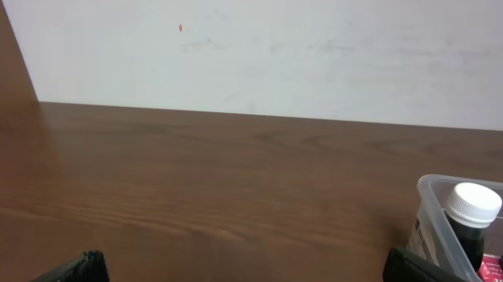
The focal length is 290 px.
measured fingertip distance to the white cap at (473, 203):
210 mm
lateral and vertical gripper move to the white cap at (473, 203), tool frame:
right by 173 mm, down by 50 mm
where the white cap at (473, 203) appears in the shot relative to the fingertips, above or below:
above
